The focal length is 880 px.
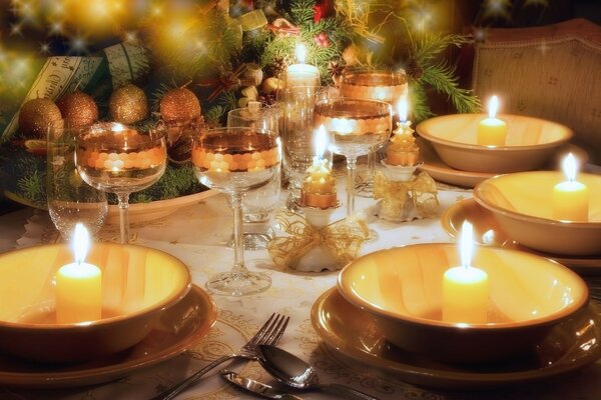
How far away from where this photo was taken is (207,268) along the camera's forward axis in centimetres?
127

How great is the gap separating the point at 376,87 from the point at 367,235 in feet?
1.63

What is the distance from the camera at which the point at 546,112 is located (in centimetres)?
229

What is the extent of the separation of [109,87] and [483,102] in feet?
3.70

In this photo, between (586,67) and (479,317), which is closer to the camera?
(479,317)

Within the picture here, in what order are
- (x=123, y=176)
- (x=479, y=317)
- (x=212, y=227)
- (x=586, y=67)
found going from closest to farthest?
(x=479, y=317)
(x=123, y=176)
(x=212, y=227)
(x=586, y=67)

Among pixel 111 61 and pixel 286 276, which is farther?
pixel 111 61

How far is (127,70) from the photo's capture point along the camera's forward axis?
5.40ft

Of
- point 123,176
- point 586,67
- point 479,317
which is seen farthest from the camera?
point 586,67

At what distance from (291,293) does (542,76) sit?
4.49 feet

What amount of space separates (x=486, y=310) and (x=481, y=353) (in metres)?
0.11

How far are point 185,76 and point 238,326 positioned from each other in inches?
27.9

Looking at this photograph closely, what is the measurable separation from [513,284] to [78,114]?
829mm

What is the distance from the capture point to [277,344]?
1001 mm

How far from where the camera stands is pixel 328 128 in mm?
1405

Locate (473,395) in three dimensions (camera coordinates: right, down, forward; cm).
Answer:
(17, 19, 87)

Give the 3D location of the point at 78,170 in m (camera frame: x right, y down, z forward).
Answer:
(-0.31, -0.04, 1.22)

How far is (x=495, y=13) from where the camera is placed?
135 inches

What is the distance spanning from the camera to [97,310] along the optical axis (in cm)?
95

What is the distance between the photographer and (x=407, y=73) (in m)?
1.94

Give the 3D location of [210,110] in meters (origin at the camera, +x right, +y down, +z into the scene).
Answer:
(-0.17, -0.17, 1.63)

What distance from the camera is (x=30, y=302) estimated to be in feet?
3.33
